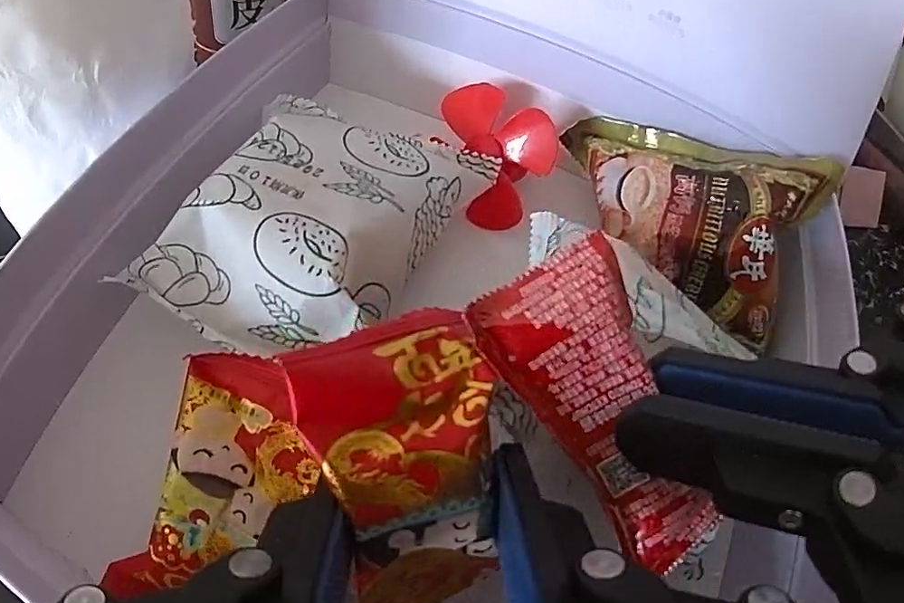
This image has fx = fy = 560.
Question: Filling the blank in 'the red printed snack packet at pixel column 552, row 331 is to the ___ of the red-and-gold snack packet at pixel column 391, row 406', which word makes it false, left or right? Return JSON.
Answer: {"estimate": "left"}

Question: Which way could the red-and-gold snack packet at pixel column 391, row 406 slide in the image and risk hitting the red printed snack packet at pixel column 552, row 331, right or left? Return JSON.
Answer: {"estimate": "right"}

